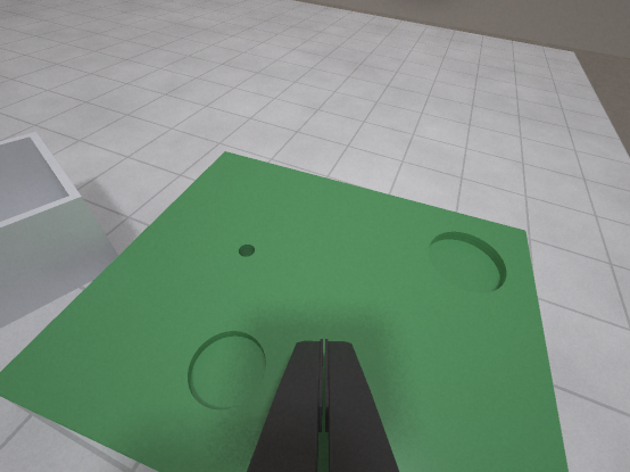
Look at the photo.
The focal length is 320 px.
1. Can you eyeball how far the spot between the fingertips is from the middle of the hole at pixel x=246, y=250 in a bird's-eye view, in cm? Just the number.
6
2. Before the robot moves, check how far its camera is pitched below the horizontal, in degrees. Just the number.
48
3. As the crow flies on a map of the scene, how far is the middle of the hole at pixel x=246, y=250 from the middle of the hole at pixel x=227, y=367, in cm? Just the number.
5
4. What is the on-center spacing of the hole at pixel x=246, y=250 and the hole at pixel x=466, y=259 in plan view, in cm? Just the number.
9
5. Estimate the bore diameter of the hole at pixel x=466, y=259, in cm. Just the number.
3
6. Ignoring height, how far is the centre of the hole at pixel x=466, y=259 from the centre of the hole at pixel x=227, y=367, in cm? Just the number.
10
